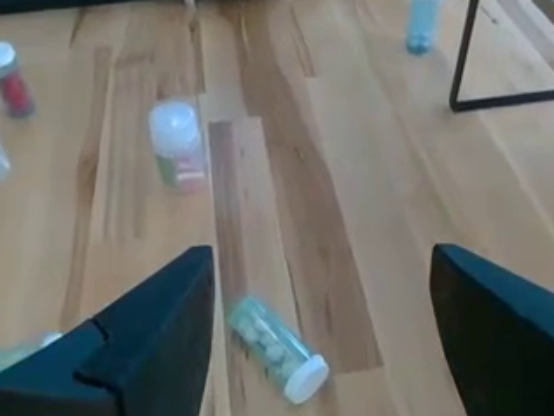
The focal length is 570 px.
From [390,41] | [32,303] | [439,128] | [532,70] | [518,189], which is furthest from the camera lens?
[390,41]

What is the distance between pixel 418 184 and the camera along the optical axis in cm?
41.3

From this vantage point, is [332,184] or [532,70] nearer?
[332,184]

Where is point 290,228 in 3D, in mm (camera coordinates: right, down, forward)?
(10, 13, 390)

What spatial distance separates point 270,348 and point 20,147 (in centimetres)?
27.2

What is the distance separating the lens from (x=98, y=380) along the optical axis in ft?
0.199

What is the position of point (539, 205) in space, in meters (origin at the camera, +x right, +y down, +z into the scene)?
(0.184, -0.002, 0.397)

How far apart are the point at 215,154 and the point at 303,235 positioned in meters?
0.104

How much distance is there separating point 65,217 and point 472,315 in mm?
361

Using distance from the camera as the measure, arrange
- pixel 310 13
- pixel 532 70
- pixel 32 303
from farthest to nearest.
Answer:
pixel 310 13 > pixel 532 70 > pixel 32 303

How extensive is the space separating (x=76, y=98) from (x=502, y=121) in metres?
0.360

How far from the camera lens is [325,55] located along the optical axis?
20.55 inches

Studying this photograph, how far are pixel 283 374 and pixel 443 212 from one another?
0.165 meters

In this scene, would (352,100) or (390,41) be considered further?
(390,41)

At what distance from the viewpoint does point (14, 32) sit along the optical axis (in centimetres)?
56.6

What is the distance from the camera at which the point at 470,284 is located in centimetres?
8.9

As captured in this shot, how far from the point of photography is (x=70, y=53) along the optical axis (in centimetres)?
53.7

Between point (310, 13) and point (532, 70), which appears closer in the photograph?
point (532, 70)

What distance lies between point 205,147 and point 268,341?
7.14 inches

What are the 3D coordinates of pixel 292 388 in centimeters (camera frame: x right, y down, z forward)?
(0.8, 9.4, 30.3)

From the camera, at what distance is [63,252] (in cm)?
38.2

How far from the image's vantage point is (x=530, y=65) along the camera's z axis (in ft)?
1.641

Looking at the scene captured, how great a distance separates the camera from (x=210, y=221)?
1.302 feet
